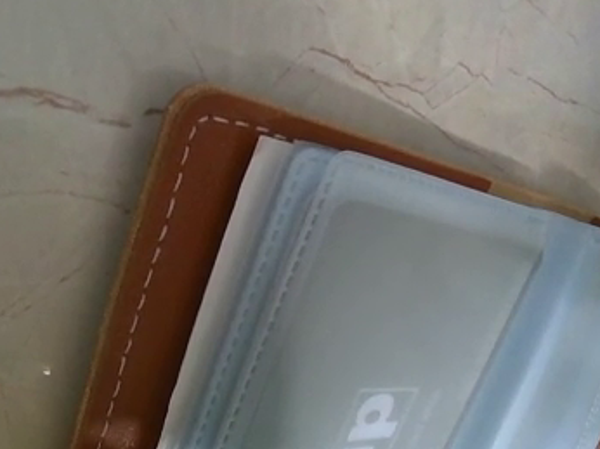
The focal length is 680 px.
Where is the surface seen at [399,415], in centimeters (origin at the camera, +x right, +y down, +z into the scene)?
(1.7, 3.2, 11.3)

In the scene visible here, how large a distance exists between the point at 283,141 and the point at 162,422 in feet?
0.129

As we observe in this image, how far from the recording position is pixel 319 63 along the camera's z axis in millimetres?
90

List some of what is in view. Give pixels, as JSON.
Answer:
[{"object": "clear pocket page", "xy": [567, 347]}]

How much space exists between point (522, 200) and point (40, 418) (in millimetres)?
90

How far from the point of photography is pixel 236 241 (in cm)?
8.2

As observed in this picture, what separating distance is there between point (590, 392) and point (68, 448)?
0.125 m

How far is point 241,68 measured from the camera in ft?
0.274

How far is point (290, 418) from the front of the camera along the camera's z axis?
3.76 inches

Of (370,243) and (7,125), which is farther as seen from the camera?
(370,243)

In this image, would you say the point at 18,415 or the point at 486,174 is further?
the point at 486,174

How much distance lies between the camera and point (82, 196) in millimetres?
76

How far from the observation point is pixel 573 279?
13.6 cm

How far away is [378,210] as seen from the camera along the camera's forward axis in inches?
3.67

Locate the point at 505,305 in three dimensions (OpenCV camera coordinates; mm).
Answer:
(36, 15, 122)

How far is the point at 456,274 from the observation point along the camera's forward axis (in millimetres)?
109

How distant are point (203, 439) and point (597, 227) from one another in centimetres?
9.1

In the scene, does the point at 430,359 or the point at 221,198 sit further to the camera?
the point at 430,359
